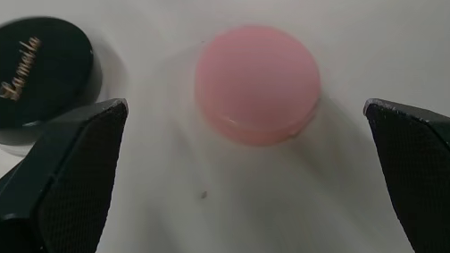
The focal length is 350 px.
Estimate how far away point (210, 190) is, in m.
0.140
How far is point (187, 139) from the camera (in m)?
0.152
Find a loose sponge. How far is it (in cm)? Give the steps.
Pixel: (257, 85)
Edges: (195, 85), (320, 85)
Size in pixels = 320 - 195 = 125 px
Real size ≈ 5.4 cm
Distance = focal length · real size / size in pixels = 350 · 5.4 / 125 = 15.1 cm
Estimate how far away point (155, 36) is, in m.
0.184
